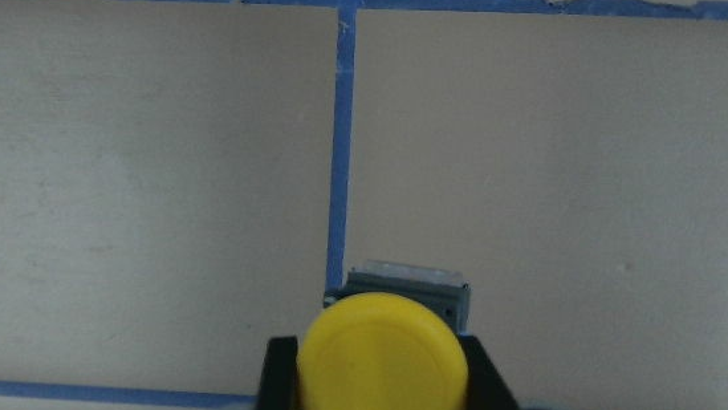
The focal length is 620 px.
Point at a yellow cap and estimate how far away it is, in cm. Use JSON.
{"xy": [382, 365], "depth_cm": 13.7}
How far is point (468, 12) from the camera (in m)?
0.335
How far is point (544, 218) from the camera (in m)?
0.350
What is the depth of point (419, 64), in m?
0.341
